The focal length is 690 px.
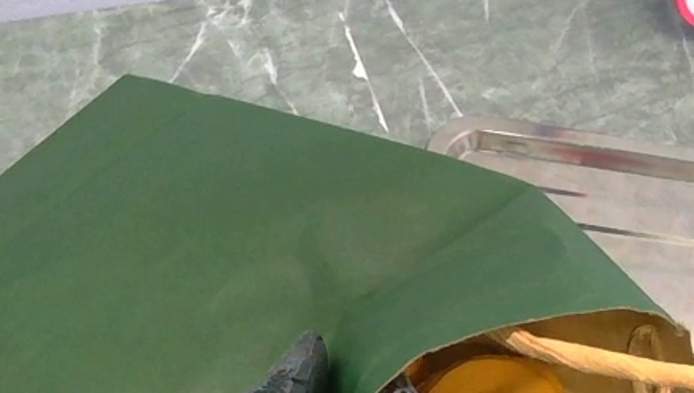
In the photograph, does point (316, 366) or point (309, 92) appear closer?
point (316, 366)

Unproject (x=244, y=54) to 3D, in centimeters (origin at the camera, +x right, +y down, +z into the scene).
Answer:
(-6.7, -9.2, 46.5)

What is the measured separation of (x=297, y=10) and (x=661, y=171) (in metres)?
0.27

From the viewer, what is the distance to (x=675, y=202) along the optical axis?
423 millimetres

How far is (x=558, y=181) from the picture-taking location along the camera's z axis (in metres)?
0.42

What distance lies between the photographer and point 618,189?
16.72 inches

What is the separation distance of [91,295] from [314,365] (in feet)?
0.45

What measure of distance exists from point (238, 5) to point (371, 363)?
412 millimetres

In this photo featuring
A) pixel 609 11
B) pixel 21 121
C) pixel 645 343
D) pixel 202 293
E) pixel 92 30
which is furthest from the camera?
pixel 609 11

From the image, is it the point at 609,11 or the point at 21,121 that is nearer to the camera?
the point at 21,121

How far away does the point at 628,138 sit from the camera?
0.44m

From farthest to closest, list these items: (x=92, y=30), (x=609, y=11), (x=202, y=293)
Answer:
(x=609, y=11) > (x=92, y=30) > (x=202, y=293)

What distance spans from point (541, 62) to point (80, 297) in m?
0.36

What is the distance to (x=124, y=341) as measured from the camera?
8.51 inches

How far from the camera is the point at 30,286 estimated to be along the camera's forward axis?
24.3 centimetres

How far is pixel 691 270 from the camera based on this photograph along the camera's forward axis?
1.298ft

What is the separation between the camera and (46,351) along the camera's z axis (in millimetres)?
221

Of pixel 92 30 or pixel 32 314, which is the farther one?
pixel 92 30

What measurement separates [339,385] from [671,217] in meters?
0.36

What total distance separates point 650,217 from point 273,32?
274 millimetres

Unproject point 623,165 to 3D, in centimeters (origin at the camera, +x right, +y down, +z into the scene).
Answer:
(17.6, -1.9, 43.2)

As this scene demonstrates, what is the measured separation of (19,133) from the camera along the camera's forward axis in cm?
41.7

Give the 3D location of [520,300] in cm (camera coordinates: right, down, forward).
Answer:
(3.2, 1.9, 12.4)
